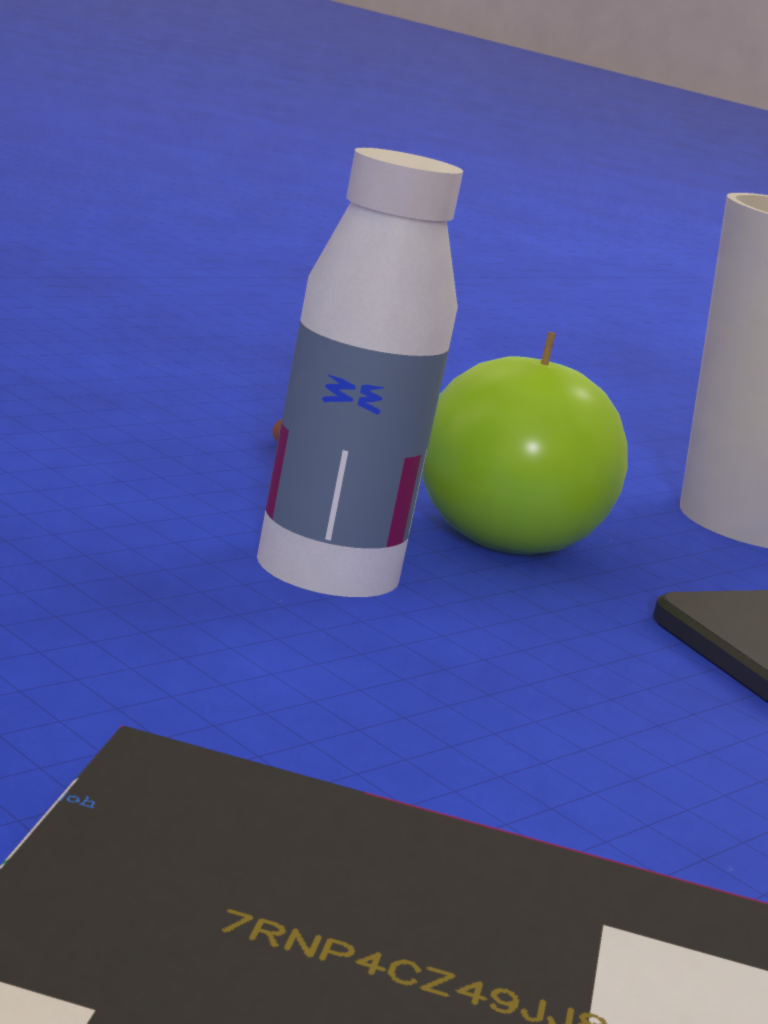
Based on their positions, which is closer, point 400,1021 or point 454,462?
point 400,1021

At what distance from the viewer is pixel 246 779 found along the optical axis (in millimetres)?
314

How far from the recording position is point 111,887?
0.272 meters

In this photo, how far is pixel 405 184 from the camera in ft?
1.485

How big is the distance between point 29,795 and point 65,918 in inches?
3.53

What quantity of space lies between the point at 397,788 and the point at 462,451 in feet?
0.527

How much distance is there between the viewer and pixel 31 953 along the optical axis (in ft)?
0.825

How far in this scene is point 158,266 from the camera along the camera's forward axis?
0.853 m

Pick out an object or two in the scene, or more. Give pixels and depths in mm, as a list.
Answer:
- bottle [365,381]: 463 mm

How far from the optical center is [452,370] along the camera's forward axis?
76.7cm

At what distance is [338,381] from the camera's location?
465mm

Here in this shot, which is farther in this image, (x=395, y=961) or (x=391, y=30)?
(x=391, y=30)

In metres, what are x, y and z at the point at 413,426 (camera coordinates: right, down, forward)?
(0.008, -0.024, 0.474)

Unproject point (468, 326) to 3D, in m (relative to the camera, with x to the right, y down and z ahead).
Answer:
(0.043, -0.094, 0.863)

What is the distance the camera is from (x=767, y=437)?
59.2 centimetres

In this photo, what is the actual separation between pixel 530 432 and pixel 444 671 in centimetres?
9.7

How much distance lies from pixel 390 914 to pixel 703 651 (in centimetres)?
23.2

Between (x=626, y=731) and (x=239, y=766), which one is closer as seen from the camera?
(x=239, y=766)
